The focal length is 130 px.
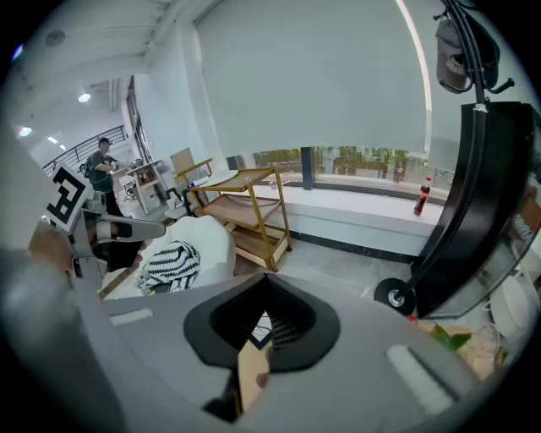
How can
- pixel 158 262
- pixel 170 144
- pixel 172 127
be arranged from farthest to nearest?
pixel 170 144 → pixel 172 127 → pixel 158 262

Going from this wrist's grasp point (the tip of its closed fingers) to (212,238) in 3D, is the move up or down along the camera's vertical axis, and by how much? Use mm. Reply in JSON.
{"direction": "down", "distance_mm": 118}

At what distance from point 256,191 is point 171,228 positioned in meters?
0.798

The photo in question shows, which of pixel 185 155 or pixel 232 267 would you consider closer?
pixel 232 267

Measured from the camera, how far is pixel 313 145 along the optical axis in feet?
2.552

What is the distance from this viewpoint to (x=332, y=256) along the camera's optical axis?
847mm

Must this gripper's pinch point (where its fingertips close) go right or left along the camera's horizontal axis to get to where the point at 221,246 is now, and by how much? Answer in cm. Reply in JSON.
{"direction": "left", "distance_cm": 24.6}

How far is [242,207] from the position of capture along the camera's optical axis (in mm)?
872

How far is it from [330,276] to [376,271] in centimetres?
32.1

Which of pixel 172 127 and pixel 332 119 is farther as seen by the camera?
pixel 172 127

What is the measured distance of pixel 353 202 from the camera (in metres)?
0.747

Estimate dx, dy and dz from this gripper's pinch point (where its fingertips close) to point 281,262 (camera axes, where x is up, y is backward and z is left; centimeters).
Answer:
(-33.2, -78.8, -11.0)

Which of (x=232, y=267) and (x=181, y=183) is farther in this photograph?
(x=181, y=183)

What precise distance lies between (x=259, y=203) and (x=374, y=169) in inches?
34.24

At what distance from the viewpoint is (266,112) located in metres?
0.805

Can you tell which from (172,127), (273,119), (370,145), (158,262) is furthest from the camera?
(172,127)

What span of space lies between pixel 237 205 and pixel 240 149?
56.1 cm

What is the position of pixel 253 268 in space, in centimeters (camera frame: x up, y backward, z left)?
(-42.6, -88.1, 10.6)

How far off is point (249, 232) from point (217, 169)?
2.389ft

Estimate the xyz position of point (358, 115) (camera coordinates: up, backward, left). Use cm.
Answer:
(53.7, -53.7, -51.7)

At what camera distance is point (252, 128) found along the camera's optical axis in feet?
3.068

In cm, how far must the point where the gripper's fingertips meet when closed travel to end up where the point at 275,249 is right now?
73.9

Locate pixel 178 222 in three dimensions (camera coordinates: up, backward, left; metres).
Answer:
(-0.101, -0.882, 0.694)

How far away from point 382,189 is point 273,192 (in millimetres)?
850

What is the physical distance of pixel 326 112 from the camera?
623mm

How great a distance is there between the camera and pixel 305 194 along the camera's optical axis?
0.960 m

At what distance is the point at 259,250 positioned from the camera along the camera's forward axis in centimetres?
99.7
